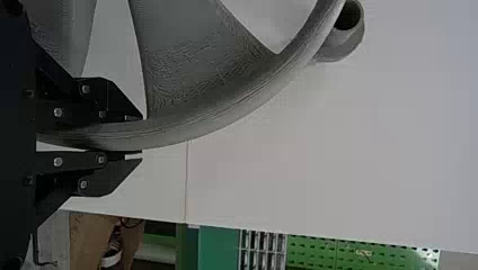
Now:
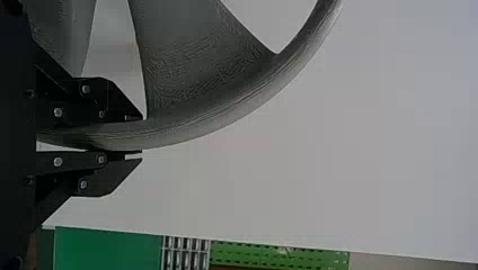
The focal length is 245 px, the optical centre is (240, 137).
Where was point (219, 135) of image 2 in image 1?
[368, 131]
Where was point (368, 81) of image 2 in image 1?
out of view
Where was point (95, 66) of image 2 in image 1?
hidden
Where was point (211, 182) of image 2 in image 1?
[360, 181]
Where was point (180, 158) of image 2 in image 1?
[327, 155]
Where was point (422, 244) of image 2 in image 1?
out of view
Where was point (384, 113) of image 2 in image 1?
out of view
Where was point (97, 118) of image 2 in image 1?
on the gripper
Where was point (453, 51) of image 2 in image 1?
out of view
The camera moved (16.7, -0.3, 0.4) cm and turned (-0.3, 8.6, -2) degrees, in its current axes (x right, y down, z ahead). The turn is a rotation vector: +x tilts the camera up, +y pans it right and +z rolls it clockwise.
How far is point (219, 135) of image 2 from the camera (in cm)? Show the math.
Same point in image 1: (368, 131)
Lens distortion: small
With the camera's turn undone = (368, 131) rotated by (0.3, -8.6, 2) degrees = (324, 134)
Shift in x = 324 − 219 = 105 px
Pixels from centre = 324 − 240 = 84 px
Depth = (focal length × move right − pixels from centre × move ahead) / shift = (245 × 16.7 − 84 × 0.4) / 105 = (4091.5 − 33.6) / 105 = 4057.9 / 105 = 38.6 cm
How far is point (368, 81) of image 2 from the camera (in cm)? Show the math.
Same point in image 1: out of view, so can't triangulate
Depth by eye ≈ 37.5 cm
